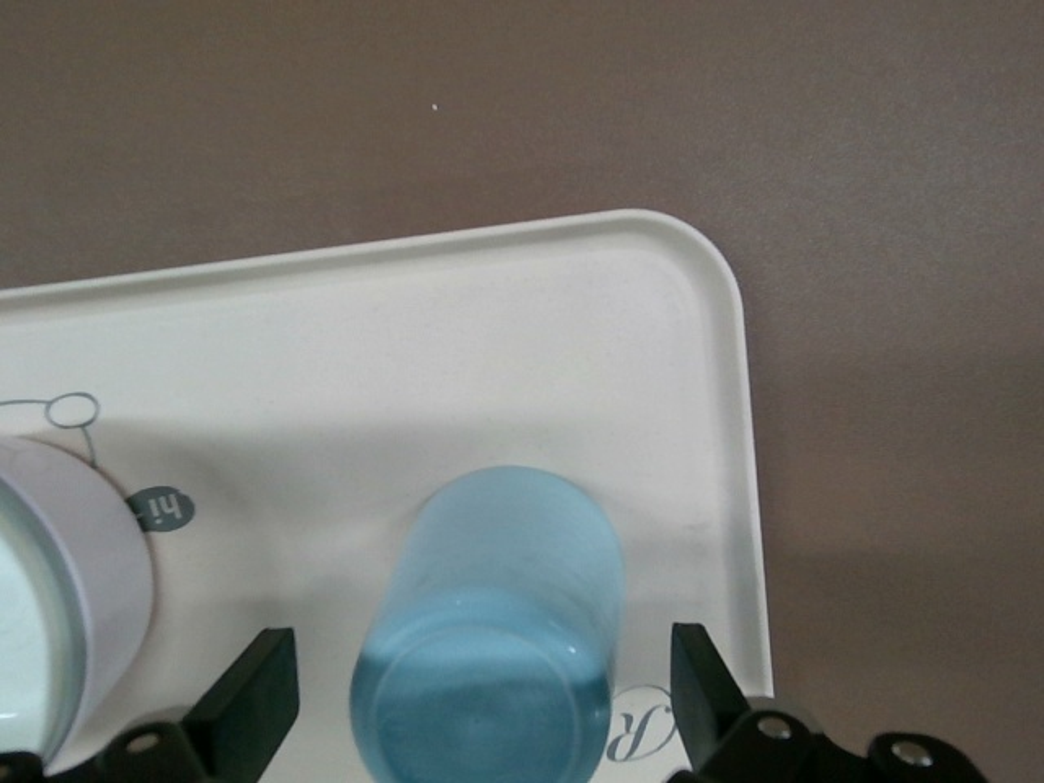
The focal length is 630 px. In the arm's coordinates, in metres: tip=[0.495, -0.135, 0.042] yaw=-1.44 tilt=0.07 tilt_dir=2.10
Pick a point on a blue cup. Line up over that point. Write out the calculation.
Blue cup: at (490, 630)
Going straight down, the gripper lands at: (487, 637)
Gap right in the image ≈ 0.006 m
Gap up in the image ≈ 0.020 m
Image right, in the arm's axes = (cos(yaw), sin(yaw)) = (cos(-1.44), sin(-1.44)) = (0.130, -0.991)
Image up, in the arm's axes = (-sin(yaw), cos(yaw)) = (0.991, 0.130)
Move = gap right × image right + gap up × image up = 0.006 × (0.130, -0.991) + 0.020 × (0.991, 0.130) = (0.021, -0.003) m
New position = tip + move = (0.495, -0.135) + (0.021, -0.003) = (0.516, -0.138) m
Length of the move = √(0.021² + (-0.003)²) = 0.021 m
Lined up already (within 0.02 m)? 0.021 ≥ 0.02, so no
